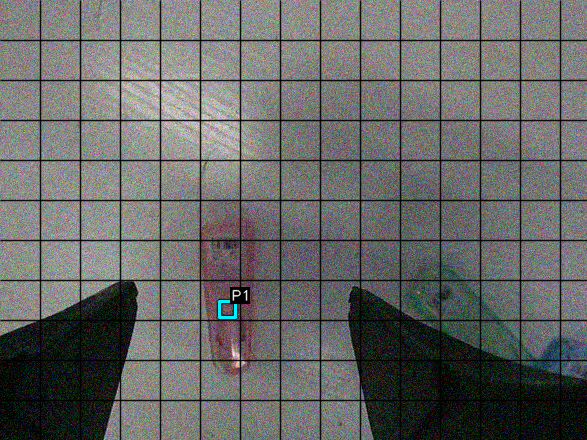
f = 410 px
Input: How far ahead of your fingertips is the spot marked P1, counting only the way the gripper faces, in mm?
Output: 25 mm
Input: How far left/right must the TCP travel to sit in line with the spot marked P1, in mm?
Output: 8 mm left
